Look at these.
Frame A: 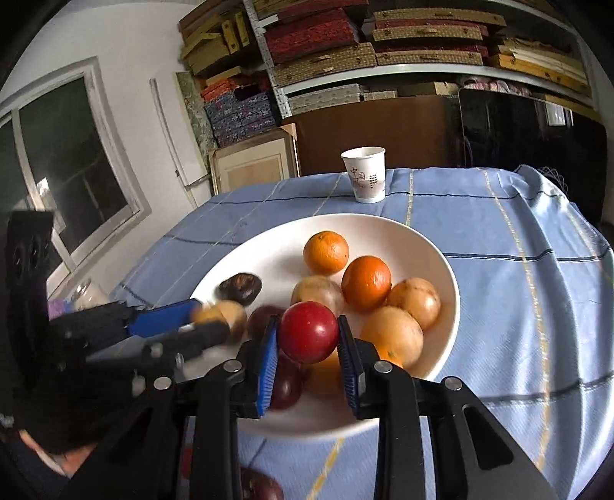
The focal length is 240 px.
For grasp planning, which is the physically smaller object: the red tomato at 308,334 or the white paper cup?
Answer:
red tomato
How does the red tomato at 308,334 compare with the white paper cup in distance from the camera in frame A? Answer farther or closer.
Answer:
closer
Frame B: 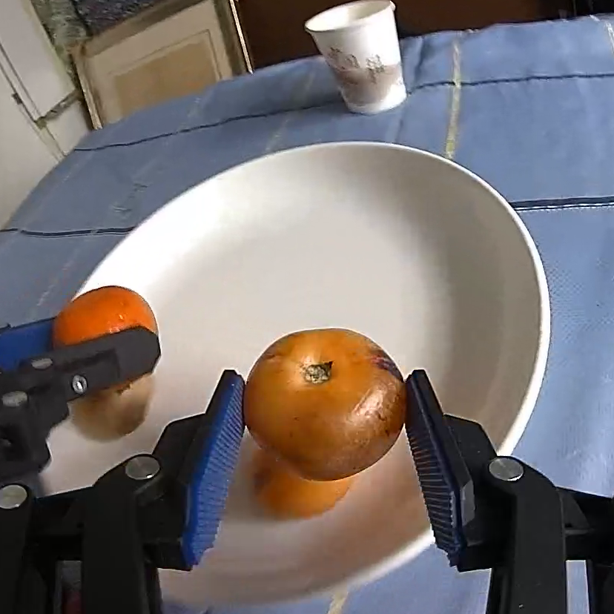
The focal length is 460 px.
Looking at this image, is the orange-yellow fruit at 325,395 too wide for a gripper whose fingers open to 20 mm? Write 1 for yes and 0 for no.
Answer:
1
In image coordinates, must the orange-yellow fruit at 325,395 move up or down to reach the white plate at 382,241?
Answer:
up
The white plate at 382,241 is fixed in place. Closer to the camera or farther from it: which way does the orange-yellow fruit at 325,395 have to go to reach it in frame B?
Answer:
farther
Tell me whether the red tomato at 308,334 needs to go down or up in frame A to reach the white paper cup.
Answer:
up
